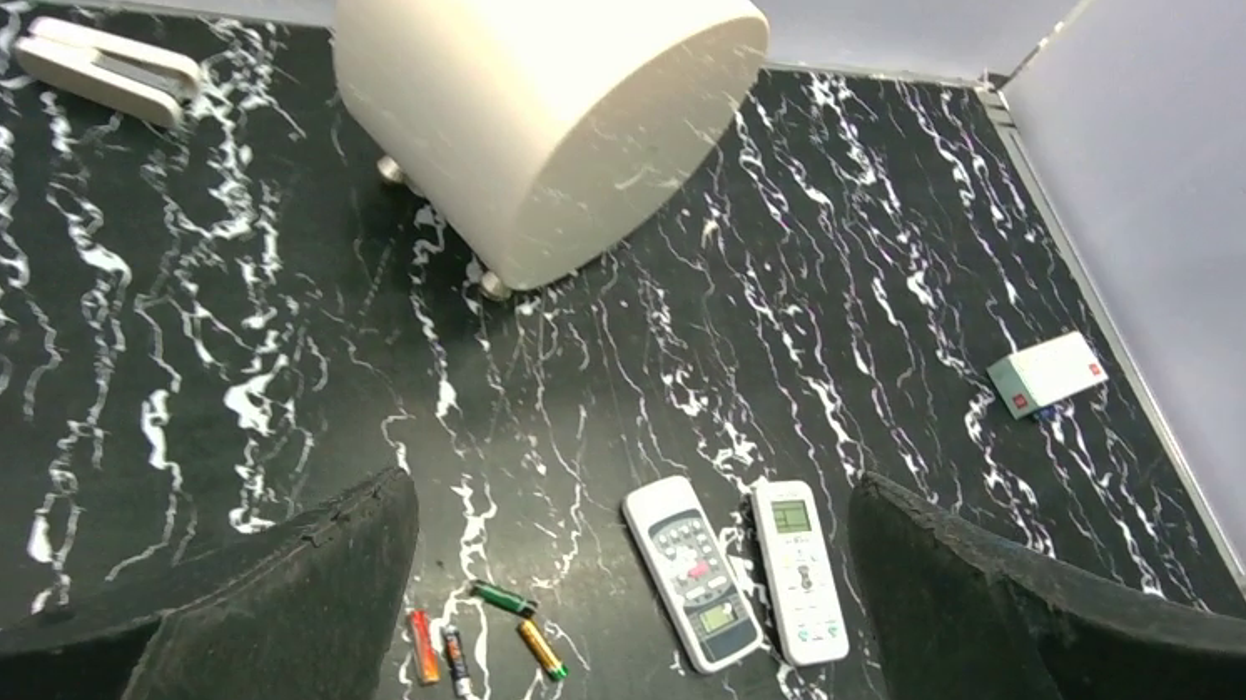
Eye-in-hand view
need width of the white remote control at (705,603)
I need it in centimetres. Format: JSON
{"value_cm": 5}
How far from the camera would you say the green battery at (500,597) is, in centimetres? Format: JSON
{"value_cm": 46}
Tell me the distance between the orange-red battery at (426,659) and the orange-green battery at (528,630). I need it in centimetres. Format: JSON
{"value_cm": 6}
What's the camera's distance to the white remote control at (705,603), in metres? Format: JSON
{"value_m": 0.50}
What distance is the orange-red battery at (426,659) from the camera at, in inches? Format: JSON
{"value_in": 17}
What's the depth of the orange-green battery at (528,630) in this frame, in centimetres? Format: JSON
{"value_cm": 46}
